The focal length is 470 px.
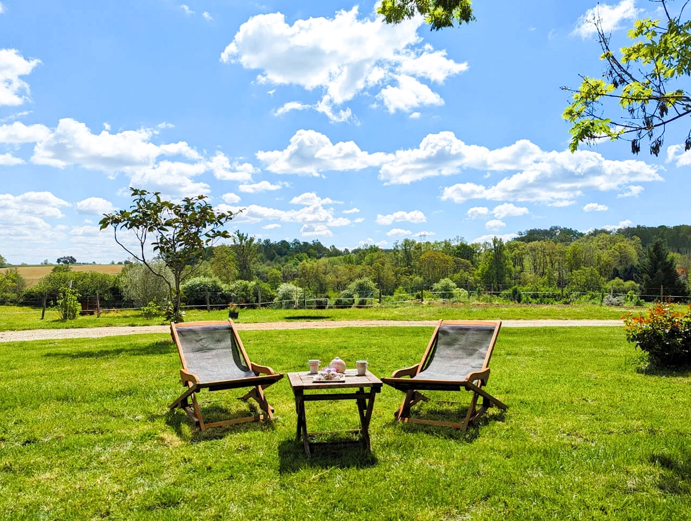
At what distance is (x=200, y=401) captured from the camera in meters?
5.55

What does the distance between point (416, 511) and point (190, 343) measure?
3.62m

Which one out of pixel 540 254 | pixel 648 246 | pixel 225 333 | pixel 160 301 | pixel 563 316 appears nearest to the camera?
pixel 225 333

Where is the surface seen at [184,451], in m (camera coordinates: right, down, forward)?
(-1.38, 1.64, 3.97)

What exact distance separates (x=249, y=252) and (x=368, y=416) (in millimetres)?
41017

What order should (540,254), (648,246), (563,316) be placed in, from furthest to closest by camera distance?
(540,254), (648,246), (563,316)

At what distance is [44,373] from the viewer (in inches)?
277

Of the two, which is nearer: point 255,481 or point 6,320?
point 255,481

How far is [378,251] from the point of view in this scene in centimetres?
6004

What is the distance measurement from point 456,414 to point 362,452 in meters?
1.61

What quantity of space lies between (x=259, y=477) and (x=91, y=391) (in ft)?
11.4

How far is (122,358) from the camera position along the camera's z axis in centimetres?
827

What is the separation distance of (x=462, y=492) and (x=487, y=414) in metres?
1.93

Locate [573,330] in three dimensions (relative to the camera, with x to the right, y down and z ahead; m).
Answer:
(6.25, 1.93, 12.78)

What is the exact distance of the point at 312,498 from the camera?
311 cm

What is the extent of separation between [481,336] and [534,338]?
6114 millimetres

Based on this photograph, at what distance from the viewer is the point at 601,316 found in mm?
17274

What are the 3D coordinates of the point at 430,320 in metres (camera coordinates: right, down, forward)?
(3.03, 2.17, 16.65)

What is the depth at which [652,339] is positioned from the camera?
729 centimetres

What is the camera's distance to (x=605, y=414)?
15.9 ft

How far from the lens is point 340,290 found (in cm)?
4609

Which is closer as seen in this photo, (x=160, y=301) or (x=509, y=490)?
(x=509, y=490)

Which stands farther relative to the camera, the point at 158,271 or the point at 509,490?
the point at 158,271
